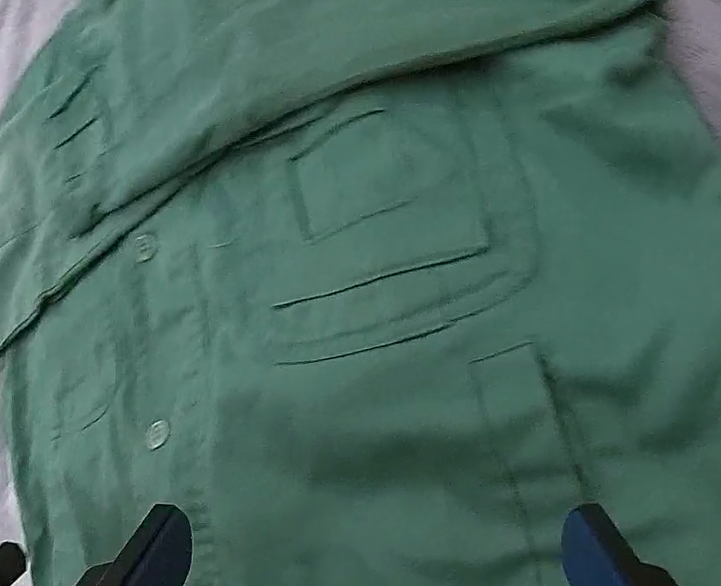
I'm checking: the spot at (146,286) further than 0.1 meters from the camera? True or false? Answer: true
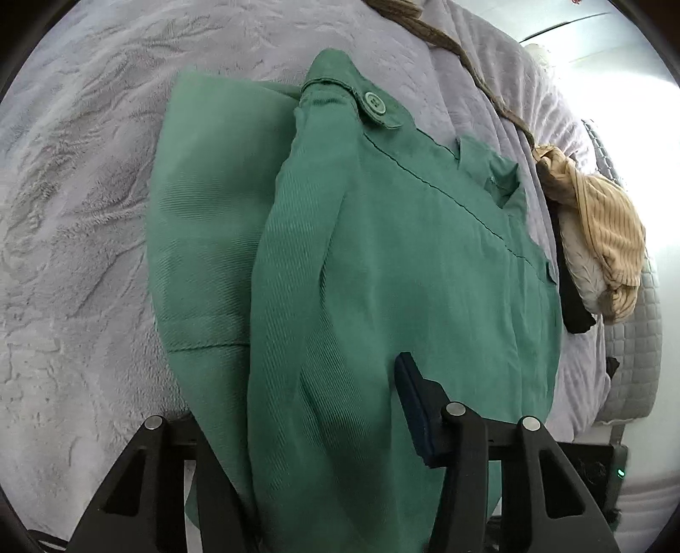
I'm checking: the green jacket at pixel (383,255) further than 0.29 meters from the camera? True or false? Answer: false
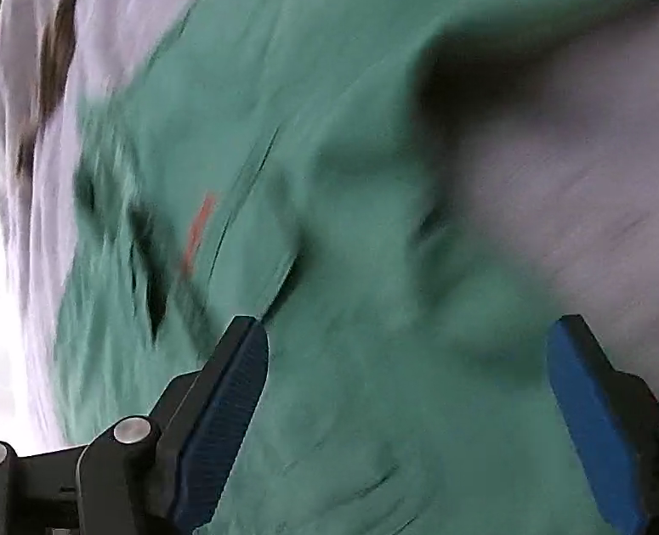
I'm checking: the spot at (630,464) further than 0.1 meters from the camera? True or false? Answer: false
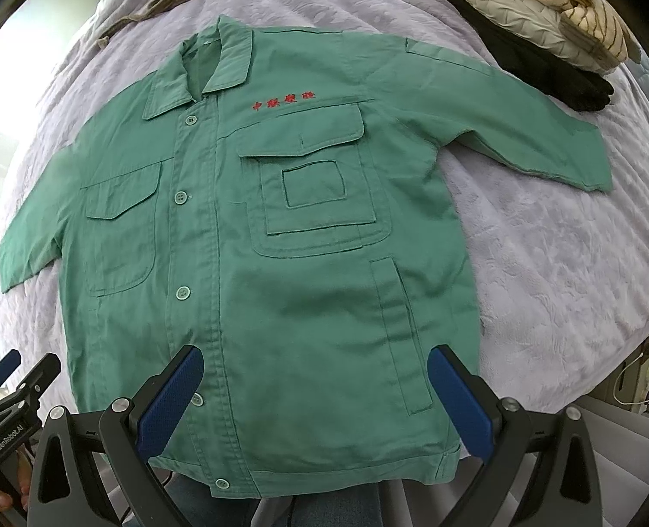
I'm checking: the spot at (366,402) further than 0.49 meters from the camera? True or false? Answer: false
